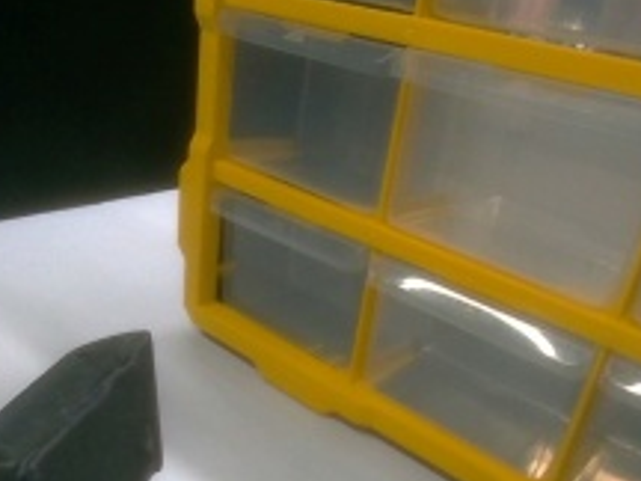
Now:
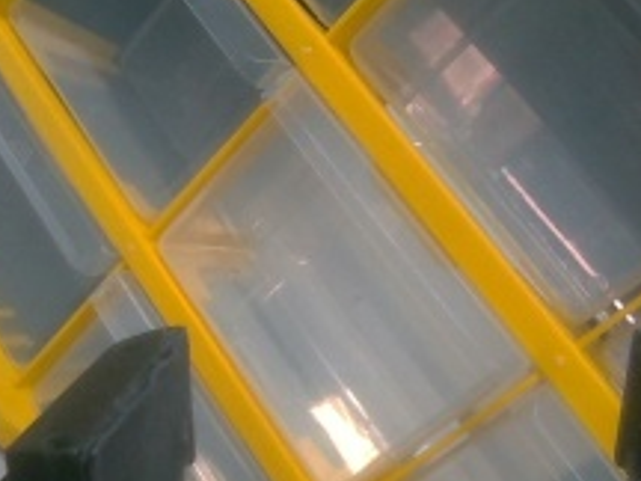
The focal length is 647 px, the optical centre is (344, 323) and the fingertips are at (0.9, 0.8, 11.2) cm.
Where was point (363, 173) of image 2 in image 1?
[489, 75]
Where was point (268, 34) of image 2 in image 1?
[379, 41]
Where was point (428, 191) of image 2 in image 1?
[542, 54]
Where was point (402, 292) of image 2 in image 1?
[566, 133]
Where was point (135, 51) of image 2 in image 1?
[304, 128]
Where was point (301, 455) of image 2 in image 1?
[573, 296]
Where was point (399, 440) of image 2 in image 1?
[631, 235]
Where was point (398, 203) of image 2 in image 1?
[526, 77]
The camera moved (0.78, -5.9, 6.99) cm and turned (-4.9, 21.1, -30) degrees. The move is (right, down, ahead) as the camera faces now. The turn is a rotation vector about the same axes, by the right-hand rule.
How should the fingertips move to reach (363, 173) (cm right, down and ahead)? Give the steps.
Same point in image 1: (489, 75)
Lens distortion: small
With the camera's turn undone = (489, 75) rotated by (4.9, -21.1, 30) degrees = (376, 70)
Disparity in y = 70 - 173 = -103 px
Pixels from centre = 70 - 323 = -253 px
Depth = (focal length * move down - pixels from centre * move ahead) / disparity = (647 * (-5.9) - (-253) * 6.99) / (-103) = (-3817.3 - (-1768.47)) / (-103) = -2048.83 / (-103) = 19.9 cm
Right of the camera = (x - centre x) * depth / focal length = (363 - 344) * 19.9 / 647 = 0.6 cm
Down from the camera = (y - centre y) * depth / focal length = (173 - 323) * 19.9 / 647 = -4.6 cm
Offset = (right, down, depth) - fingertips = (0.6, -4.6, 19.9) - (0.9, 0.8, 11.2) = (-0.3, -5.4, 8.7) cm
Between the fingers? no
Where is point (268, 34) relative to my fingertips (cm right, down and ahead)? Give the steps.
Same point in image 1: (379, 41)
Lens distortion: small
With the camera's turn undone = (379, 41) rotated by (4.9, -21.1, 30) degrees = (304, -31)
Disparity in y = -31 - 34 = -65 px
Pixels from centre = -31 - 323 = -354 px
Depth = (focal length * move down - pixels from centre * move ahead) / disparity = (647 * (-5.9) - (-354) * 6.99) / (-65) = (-3817.3 - (-2474.46)) / (-65) = -1342.84 / (-65) = 20.7 cm
Right of the camera = (x - centre x) * depth / focal length = (268 - 344) * 20.7 / 647 = -2.4 cm
Down from the camera = (y - centre y) * depth / focal length = (34 - 323) * 20.7 / 647 = -9.2 cm
Offset = (right, down, depth) - fingertips = (-2.4, -9.2, 20.7) - (0.9, 0.8, 11.2) = (-3.3, -10.0, 9.5) cm
Between the fingers? no
